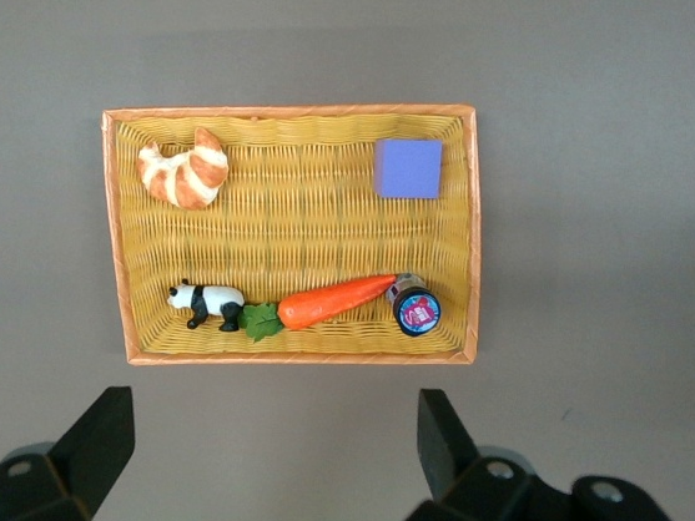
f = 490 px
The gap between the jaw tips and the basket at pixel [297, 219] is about 42.2 centimeters.
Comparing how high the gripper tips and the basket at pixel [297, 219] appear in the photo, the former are lower.
